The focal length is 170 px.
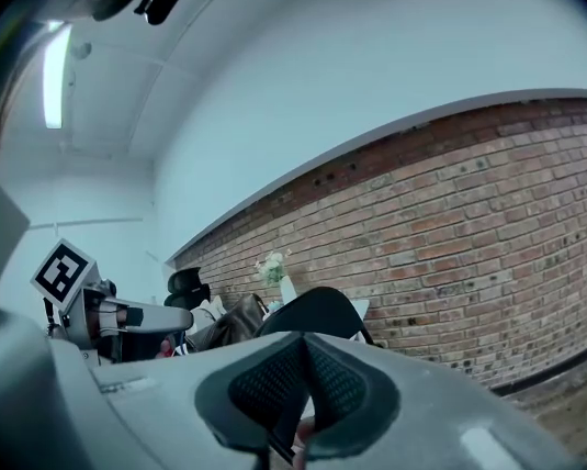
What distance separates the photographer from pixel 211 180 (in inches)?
44.29

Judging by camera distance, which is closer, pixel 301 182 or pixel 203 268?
pixel 301 182

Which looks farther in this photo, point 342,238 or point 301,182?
point 301,182

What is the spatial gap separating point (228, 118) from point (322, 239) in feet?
3.42

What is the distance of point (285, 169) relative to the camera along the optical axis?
0.76 m

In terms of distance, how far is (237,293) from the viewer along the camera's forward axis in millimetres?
1237

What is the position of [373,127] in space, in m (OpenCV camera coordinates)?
(0.294, -0.410, 0.532)

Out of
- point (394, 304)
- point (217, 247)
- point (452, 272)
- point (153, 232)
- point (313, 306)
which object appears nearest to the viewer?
point (313, 306)

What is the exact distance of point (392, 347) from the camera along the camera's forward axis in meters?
0.62

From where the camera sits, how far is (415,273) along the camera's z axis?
579 mm

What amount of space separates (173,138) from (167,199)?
28.46 inches

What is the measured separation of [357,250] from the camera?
721 mm

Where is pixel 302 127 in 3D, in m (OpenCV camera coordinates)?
(0.035, -0.494, 0.701)

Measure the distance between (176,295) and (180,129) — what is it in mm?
1742

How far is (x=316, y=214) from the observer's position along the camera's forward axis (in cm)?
83.2

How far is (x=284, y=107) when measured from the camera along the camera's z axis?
29.44 inches

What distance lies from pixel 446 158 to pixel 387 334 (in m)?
0.82

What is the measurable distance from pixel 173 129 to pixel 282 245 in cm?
208.0

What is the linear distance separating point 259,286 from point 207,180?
2.810 feet

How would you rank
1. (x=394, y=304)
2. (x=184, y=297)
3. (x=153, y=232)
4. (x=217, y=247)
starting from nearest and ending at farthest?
(x=394, y=304) < (x=184, y=297) < (x=217, y=247) < (x=153, y=232)

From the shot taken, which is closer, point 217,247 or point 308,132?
point 308,132

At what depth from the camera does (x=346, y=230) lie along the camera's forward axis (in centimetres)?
74.9

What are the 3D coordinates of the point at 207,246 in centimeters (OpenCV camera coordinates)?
(-79.4, 9.8, 145.3)
